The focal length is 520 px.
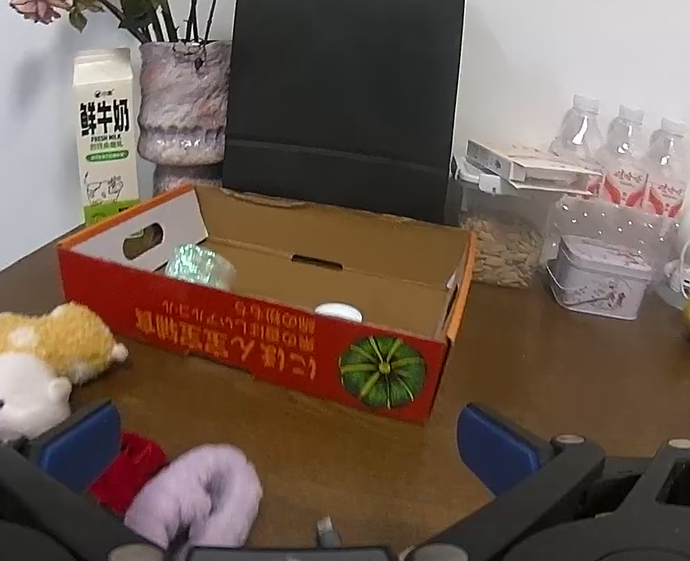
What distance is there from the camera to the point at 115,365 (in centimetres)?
36.6

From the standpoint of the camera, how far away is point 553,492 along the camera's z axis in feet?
0.24

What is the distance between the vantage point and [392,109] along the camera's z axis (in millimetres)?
513

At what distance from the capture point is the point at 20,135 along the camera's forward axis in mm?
736

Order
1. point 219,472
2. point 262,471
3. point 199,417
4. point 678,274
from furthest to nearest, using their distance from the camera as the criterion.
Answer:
point 678,274 > point 199,417 > point 262,471 > point 219,472

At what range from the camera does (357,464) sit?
30.7 cm

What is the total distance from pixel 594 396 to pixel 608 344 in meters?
0.10

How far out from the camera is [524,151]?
0.54 meters

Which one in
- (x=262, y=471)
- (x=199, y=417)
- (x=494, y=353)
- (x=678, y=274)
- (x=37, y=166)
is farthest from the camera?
(x=37, y=166)

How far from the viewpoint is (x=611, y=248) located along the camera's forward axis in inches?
21.55

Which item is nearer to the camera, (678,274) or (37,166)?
(678,274)

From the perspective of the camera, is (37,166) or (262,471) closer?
(262,471)

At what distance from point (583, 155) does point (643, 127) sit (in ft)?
0.32

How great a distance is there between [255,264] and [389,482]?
325 mm

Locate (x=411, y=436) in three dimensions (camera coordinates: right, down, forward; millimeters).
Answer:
(46, 104, 334)

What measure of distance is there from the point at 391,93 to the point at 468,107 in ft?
0.48

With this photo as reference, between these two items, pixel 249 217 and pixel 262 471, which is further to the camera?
pixel 249 217

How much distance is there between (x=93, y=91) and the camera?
50.9 centimetres

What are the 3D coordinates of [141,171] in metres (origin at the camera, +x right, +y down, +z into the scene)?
(-0.266, -0.145, 0.635)

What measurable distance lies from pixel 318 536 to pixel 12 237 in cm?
87.0

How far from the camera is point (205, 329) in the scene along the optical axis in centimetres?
36.7

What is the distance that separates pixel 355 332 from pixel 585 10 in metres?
0.50

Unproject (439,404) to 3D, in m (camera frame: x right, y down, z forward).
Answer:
(0.070, 0.090, 0.370)
